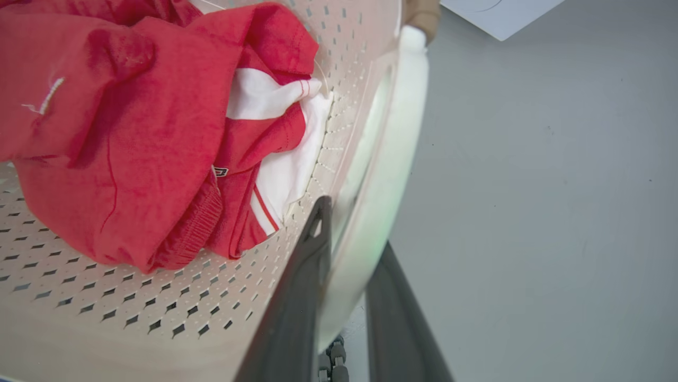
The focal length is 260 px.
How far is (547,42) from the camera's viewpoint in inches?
17.00

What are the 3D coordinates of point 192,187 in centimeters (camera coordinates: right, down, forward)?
(-9.5, 0.0, 17.0)

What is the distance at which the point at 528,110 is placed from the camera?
43.5cm

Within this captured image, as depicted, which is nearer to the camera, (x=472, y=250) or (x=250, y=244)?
(x=250, y=244)

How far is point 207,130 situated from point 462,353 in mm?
529

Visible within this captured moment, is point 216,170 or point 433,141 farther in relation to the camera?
point 433,141

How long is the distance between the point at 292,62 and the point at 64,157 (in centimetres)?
16.2

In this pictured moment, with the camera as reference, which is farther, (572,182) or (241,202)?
(572,182)

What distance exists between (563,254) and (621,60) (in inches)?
14.49

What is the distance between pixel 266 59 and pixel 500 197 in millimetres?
426

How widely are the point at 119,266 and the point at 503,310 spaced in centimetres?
54.8

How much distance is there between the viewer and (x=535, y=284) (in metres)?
0.452

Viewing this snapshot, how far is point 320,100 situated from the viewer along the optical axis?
0.208 metres

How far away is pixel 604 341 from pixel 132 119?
79.8 cm

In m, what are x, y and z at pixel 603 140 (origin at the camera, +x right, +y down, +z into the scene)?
(0.476, -0.085, 0.446)

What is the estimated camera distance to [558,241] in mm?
450

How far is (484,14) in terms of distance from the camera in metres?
0.384

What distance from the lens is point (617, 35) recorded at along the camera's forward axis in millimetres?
439

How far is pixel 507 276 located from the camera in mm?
448

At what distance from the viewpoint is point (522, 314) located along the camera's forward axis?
454 mm

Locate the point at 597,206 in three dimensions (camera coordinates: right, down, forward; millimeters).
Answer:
(470, 34, 451)
